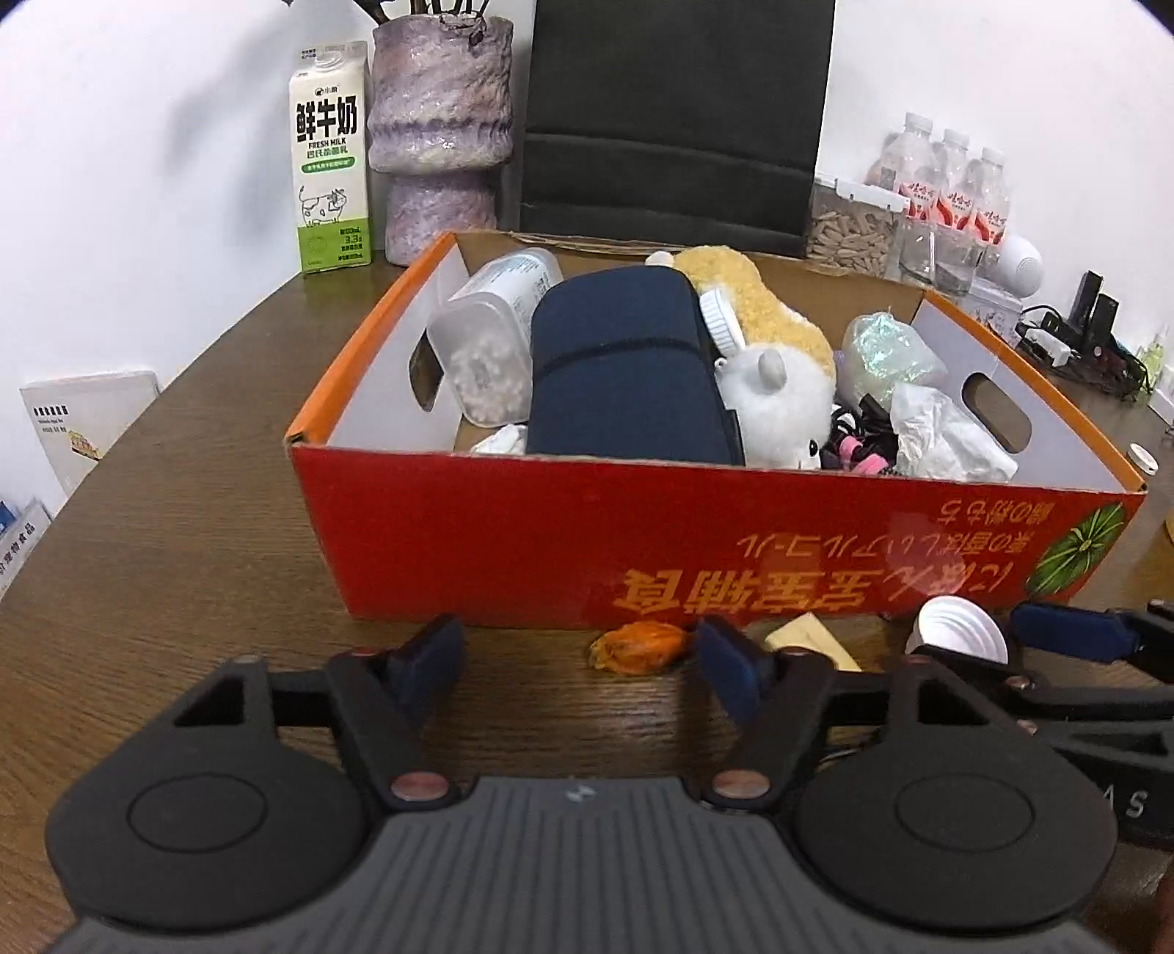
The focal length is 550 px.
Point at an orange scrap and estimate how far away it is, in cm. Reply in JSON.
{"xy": [639, 646], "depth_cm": 15.6}
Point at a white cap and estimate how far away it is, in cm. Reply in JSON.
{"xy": [954, 627], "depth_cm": 15.6}
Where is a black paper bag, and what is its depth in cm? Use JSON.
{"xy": [675, 110], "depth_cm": 37.1}
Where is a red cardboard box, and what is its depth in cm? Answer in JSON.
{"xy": [514, 536], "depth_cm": 13.9}
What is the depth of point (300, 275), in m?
0.453
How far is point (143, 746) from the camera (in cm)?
5.2
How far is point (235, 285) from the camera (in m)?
0.556
